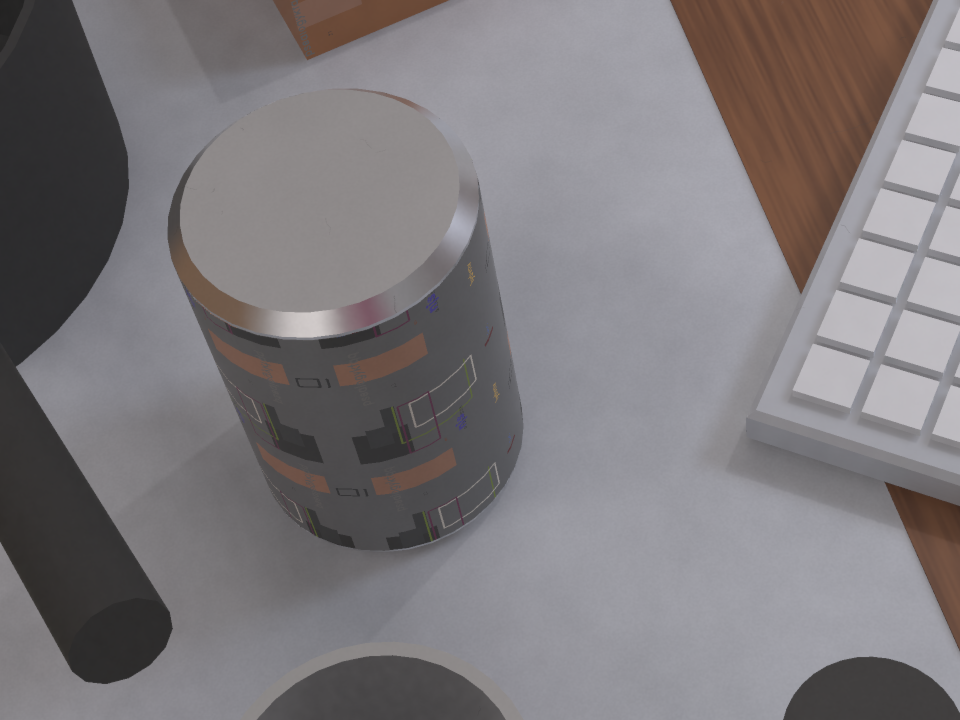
1. For this image, determine the depth of the surface at 386,415.
a. 463.5 cm
b. 212.2 cm
c. 97.1 cm
d. 44.5 cm
d. 44.5 cm
2. How far away does the can at pixel 354,314 sit from the point where this was shot?
a. 85.8 cm
b. 41.4 cm
b. 41.4 cm
3. how far apart the surface at 386,415 and the can at pixel 354,314
a. 2.2 cm
b. 6.9 cm
c. 3.9 cm
c. 3.9 cm
4. quick q: the surface at 219,404 farther from cam than the surface at 805,707?
a. Yes
b. No
a. Yes
